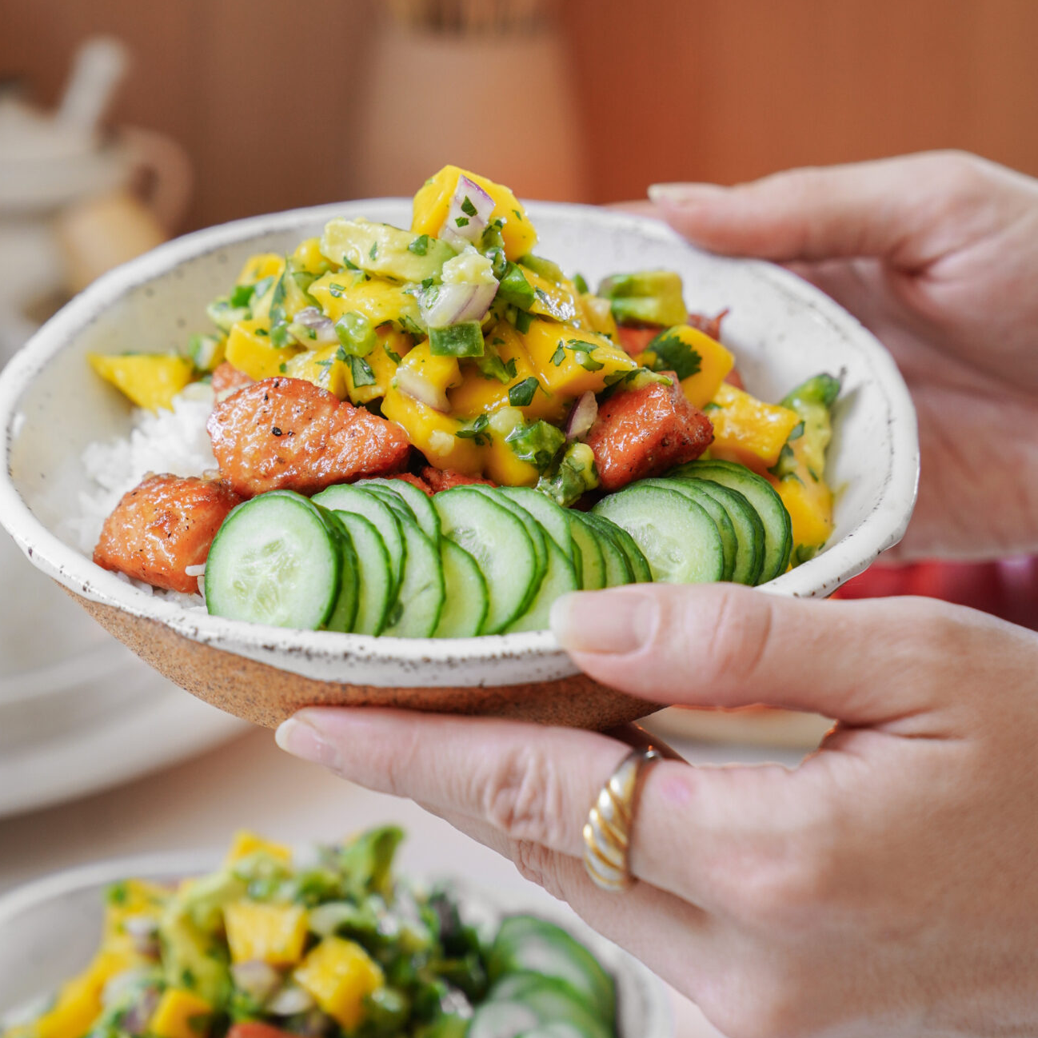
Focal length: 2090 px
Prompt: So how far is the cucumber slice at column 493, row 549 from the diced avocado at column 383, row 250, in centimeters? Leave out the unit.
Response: 7.0

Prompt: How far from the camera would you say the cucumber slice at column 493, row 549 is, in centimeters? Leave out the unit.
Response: 36.3

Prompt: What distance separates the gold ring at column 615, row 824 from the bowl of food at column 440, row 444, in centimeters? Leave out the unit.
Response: 7.8

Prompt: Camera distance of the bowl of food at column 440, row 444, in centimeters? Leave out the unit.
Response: 39.1

